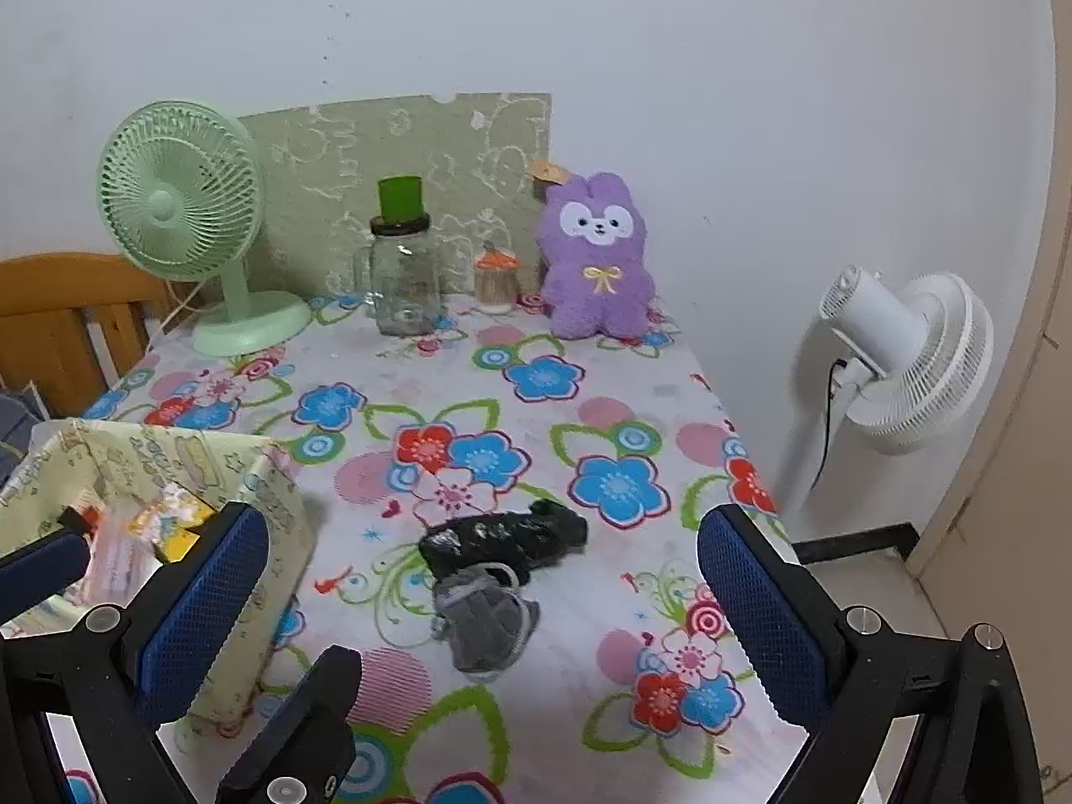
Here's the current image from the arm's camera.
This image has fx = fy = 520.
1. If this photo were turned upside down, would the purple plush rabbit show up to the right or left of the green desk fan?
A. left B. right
A
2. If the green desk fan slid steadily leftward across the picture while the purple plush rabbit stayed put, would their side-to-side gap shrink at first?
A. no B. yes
A
